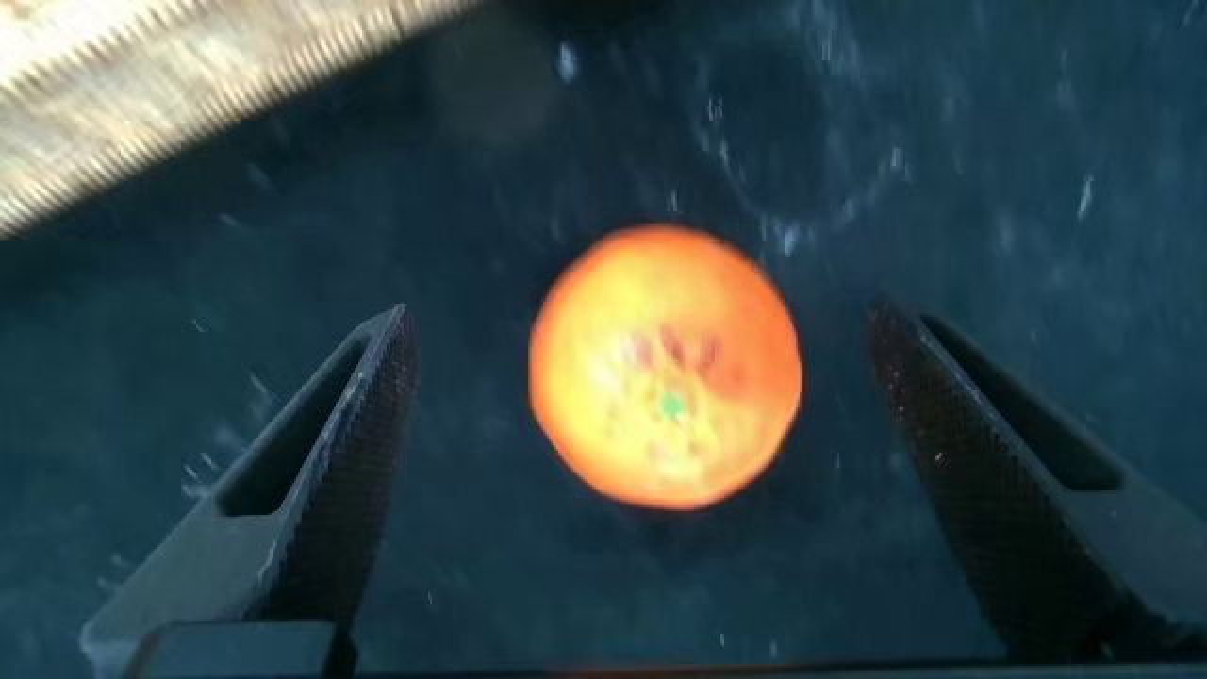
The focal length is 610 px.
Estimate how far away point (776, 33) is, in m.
0.193
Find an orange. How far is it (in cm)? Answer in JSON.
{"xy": [664, 368], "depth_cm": 13.5}
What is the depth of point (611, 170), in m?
0.196
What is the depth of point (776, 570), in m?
0.220
